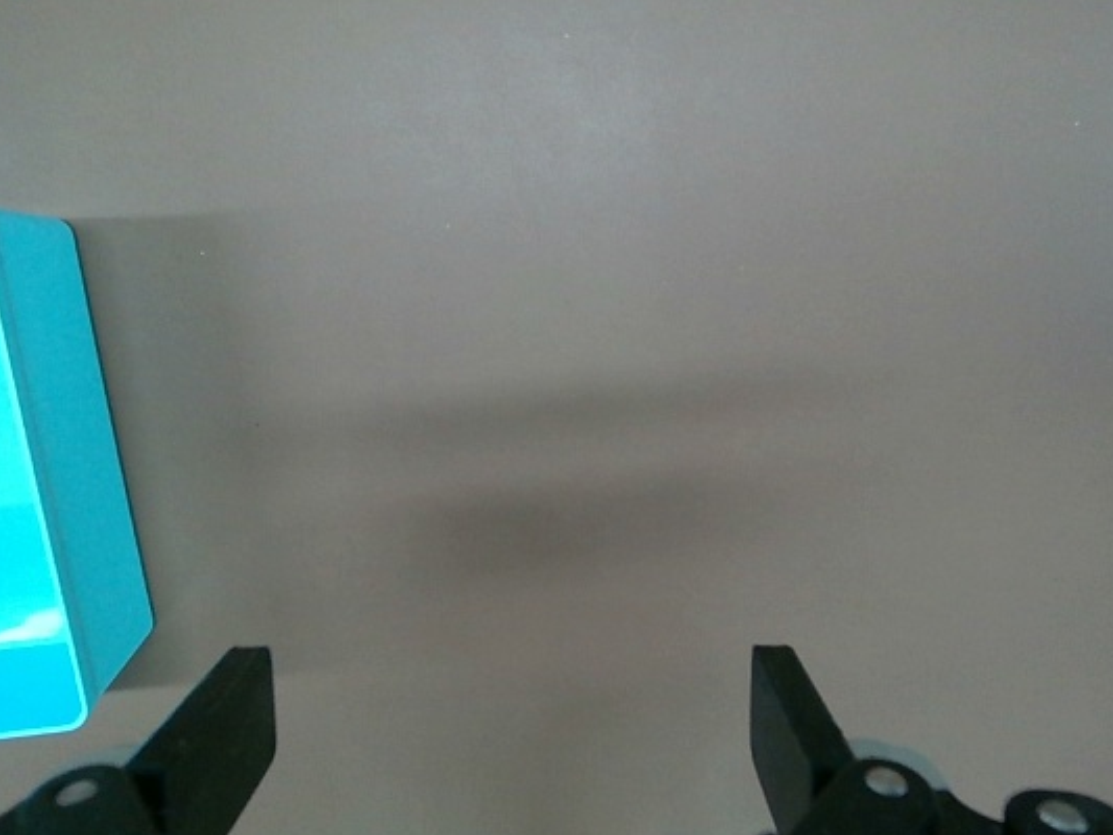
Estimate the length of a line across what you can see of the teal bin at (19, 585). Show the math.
Real size ≈ 32.0 cm
Opposite edges: (21, 216), (21, 733)
Apparent size = 733 − 216 = 517 px
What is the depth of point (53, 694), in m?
0.53
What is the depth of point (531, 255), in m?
0.54
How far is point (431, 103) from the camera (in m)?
0.53
